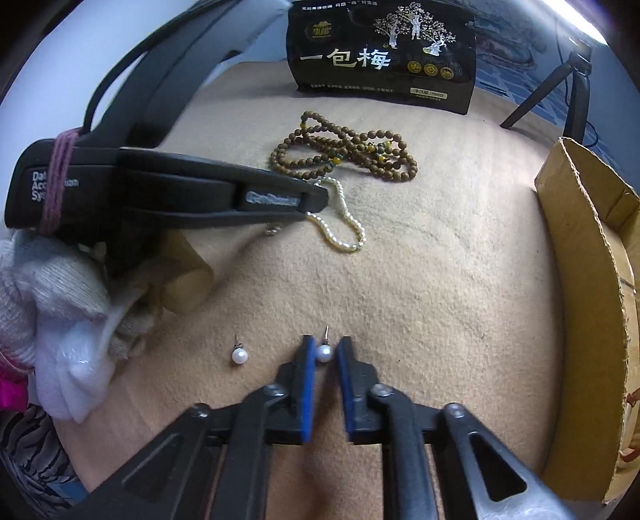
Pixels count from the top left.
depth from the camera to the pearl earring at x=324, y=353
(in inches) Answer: 4.7 inches
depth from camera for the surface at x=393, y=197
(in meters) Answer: 0.164 meters
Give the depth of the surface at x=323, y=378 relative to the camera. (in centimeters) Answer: 11.7 centimeters
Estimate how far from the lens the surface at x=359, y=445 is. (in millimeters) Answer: 99 millimeters
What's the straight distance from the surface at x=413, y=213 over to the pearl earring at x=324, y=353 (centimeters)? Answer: 10.8 centimeters
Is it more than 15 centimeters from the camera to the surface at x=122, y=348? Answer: no
